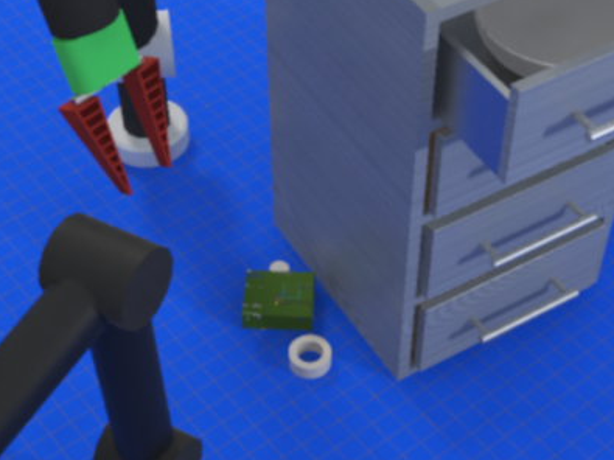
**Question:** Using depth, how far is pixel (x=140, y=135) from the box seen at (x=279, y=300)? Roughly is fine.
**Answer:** 1 ft

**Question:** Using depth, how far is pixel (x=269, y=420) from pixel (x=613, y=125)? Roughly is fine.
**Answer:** 2 ft

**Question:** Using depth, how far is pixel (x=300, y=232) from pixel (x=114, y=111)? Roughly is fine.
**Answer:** 1 ft

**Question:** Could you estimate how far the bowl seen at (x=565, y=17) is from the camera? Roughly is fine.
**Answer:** 4 ft

